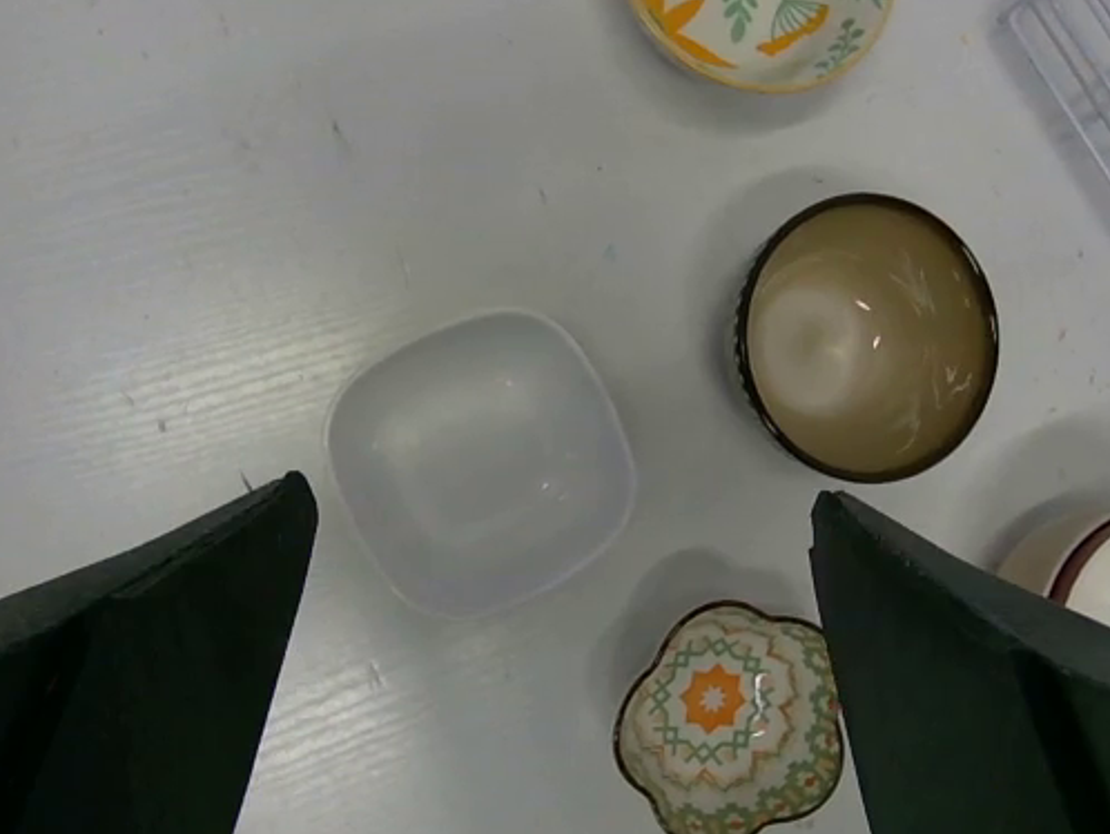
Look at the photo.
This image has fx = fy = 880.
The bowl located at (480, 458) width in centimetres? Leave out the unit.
11.6
